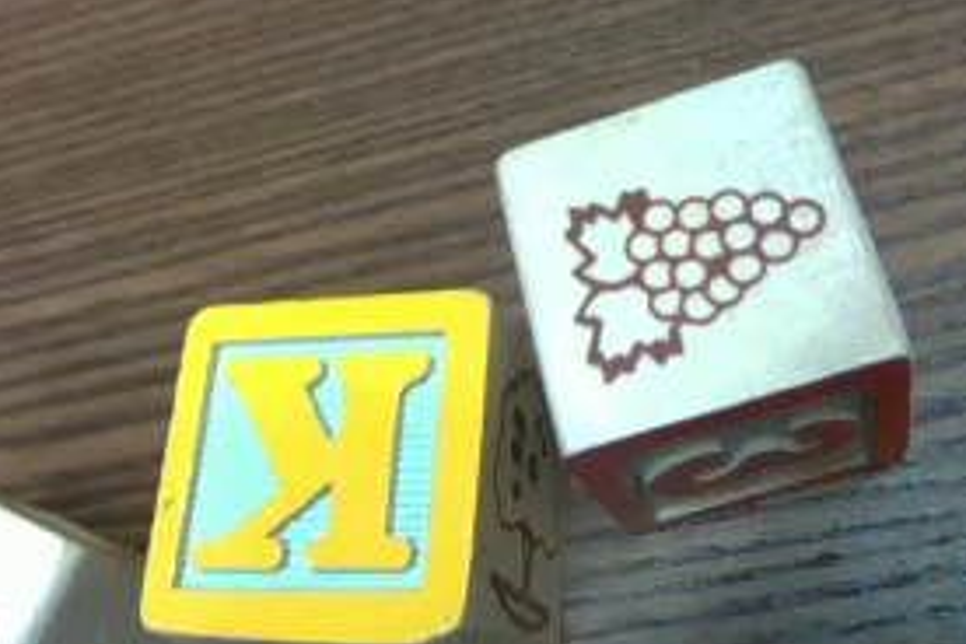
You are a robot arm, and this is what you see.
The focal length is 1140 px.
In the camera's view, should the gripper head right or left to get from the red-faced cube located at column 719, row 330 to the yellow cube located at column 362, row 495?
left

Ranking the objects by how close they appear to the image's bottom edge, closest first, does the yellow cube located at column 362, row 495 rank above the red-faced cube located at column 719, row 330?
yes

Counting pixel rows from the top of the image, which of the red-faced cube located at column 719, row 330 or the yellow cube located at column 362, row 495 has the lower row index?
the red-faced cube

Which side of the yellow cube located at column 362, row 495 would I tap, left or right as seen in the image, to move it farther from the red-faced cube located at column 719, row 330?
right

